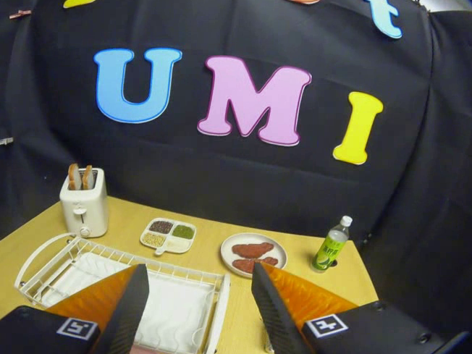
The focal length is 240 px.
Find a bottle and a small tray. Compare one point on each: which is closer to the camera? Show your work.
Bottle: at (336, 238), depth ≈ 53.6 cm
Small tray: at (166, 231), depth ≈ 71.1 cm
Compare the depths: 53.6 < 71.1
Closer to the camera: bottle
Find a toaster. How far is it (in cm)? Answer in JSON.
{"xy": [82, 202], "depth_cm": 55.8}
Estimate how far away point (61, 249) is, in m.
0.54
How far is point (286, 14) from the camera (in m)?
0.60
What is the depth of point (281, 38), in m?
0.64
